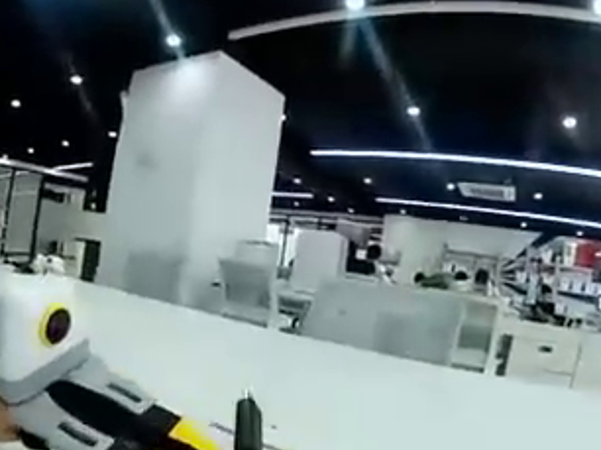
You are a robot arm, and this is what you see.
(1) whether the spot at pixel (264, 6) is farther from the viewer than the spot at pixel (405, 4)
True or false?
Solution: True
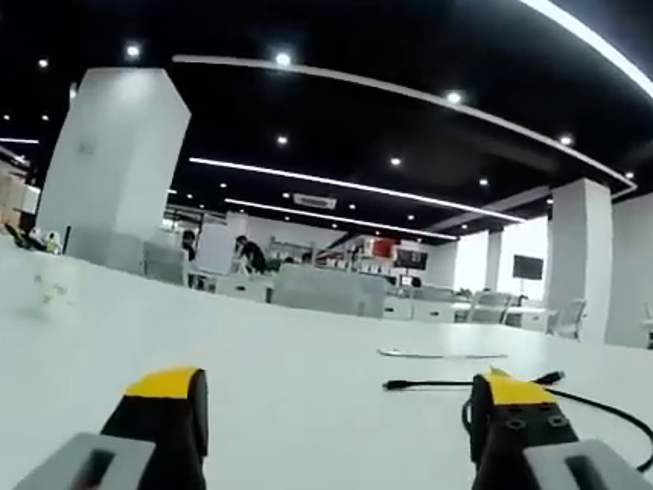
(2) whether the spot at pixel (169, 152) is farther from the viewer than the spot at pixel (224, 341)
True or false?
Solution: True
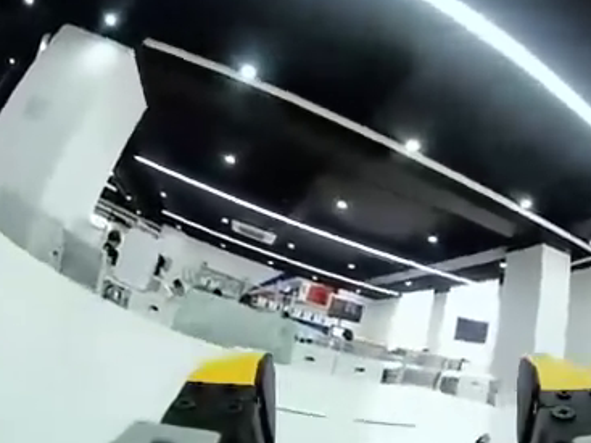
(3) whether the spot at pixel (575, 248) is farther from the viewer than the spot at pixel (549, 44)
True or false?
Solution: True
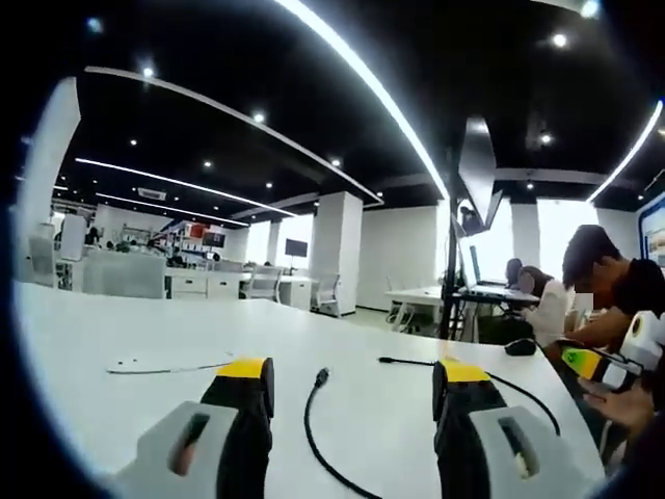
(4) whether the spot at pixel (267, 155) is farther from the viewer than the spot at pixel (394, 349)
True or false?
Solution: True
